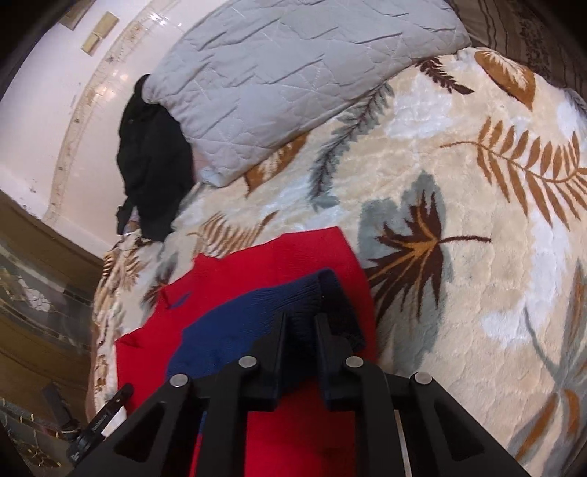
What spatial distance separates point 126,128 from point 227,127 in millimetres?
530

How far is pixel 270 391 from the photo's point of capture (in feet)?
0.22

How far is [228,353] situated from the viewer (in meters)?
0.16

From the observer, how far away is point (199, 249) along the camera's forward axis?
32.5cm

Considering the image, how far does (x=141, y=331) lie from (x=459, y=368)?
415 mm

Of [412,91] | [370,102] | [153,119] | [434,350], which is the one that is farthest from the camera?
[153,119]

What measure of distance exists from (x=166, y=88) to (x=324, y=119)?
0.981 feet

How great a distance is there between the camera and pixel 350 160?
0.23 meters

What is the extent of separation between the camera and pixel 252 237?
0.26 metres

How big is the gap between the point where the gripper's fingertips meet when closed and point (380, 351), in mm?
63

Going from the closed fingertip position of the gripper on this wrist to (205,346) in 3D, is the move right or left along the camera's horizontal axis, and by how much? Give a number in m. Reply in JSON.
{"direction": "left", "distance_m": 0.082}

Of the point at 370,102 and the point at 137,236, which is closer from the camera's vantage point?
the point at 370,102

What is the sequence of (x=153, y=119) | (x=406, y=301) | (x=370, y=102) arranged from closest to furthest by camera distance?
(x=406, y=301), (x=370, y=102), (x=153, y=119)

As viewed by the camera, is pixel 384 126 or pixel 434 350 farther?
pixel 384 126

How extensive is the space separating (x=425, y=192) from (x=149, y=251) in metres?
0.59

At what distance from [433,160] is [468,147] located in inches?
1.70

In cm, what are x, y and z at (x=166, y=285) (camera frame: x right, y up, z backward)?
(-22.8, -4.6, -34.3)

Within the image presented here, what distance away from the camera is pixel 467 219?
0.437 ft

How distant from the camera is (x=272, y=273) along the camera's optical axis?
0.674 feet

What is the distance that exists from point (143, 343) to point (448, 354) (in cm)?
38.5

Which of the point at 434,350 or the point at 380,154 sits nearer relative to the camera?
the point at 434,350

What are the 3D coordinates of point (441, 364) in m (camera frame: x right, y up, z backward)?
(0.089, -0.066, -0.108)

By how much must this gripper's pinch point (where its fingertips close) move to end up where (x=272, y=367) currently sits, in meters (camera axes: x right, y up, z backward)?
(-0.010, -0.004, 0.053)

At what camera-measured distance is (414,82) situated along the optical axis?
0.20m

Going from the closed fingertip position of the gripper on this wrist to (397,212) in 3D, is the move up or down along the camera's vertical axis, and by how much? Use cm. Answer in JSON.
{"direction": "up", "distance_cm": 7.5}

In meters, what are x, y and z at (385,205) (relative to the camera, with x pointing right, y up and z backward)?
(0.076, 0.046, -0.182)

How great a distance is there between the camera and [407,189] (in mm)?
174
